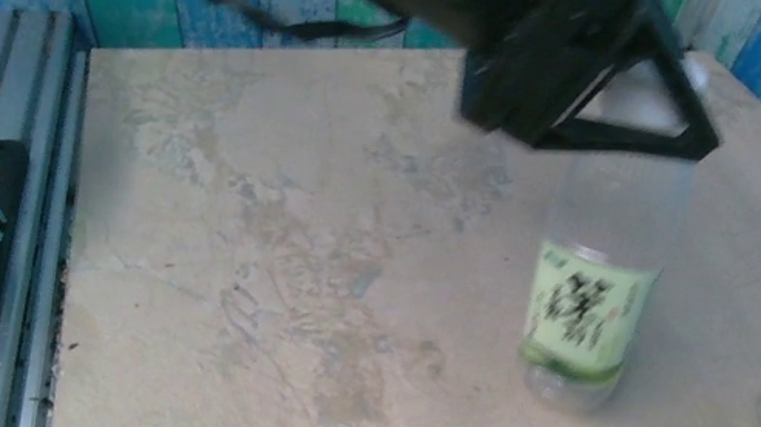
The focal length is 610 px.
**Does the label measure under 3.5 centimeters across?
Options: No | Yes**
No

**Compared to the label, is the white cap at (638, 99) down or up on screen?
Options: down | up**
up

